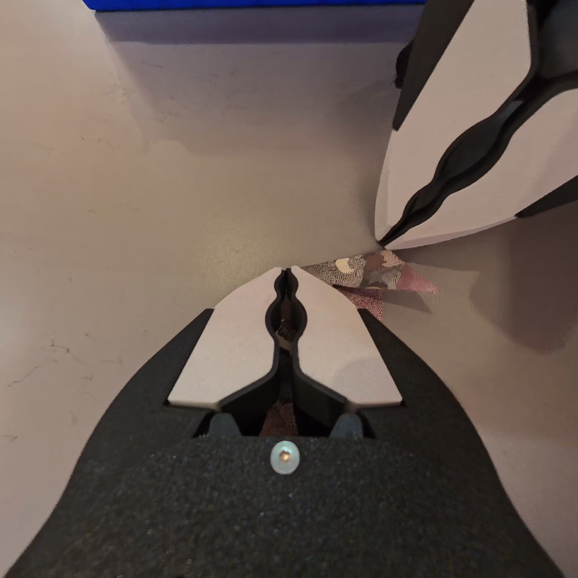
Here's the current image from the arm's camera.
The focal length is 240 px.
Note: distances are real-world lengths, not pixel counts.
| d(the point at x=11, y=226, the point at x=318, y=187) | 20.9 cm |
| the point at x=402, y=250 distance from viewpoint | 14.4 cm |
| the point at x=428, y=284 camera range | 13.6 cm |
